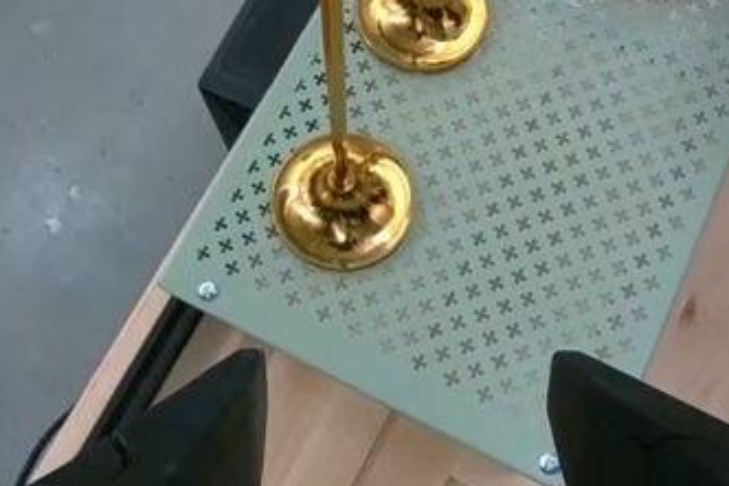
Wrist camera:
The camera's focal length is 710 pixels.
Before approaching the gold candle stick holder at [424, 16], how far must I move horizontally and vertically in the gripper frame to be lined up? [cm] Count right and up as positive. (3, 5)
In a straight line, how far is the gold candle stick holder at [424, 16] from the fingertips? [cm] 28
